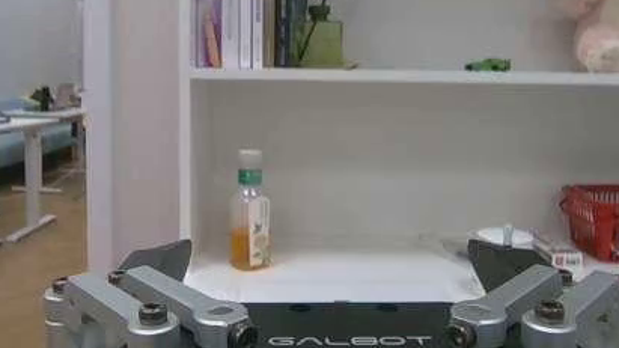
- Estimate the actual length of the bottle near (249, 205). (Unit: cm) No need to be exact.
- Approximately 21 centimeters
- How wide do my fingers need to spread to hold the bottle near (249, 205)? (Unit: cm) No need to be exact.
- Approximately 6 centimeters
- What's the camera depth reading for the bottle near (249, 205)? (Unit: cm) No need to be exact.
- Approximately 101 centimeters
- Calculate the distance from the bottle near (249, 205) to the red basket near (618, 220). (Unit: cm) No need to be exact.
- Approximately 66 centimeters
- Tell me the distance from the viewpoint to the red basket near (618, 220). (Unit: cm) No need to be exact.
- Approximately 106 centimeters
